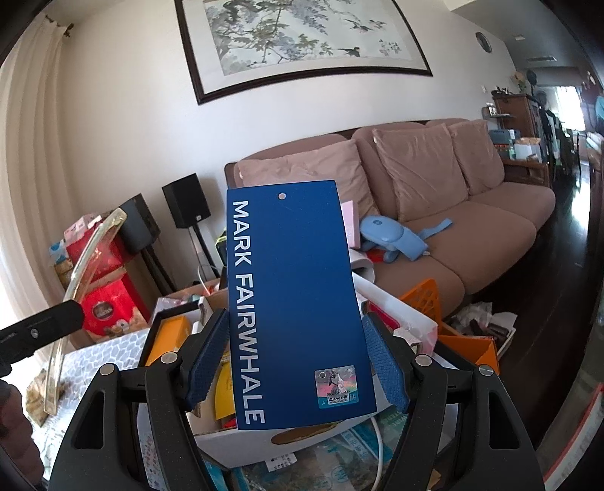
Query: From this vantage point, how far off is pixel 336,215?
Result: Approx. 138 mm.
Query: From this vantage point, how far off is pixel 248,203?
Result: Approx. 138 mm.
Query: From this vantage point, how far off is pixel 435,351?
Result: Approx. 162 mm.
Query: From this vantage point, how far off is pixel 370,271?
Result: Approx. 677 mm.
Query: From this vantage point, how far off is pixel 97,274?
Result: Approx. 706 mm.
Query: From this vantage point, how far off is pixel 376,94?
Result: Approx. 1166 mm.
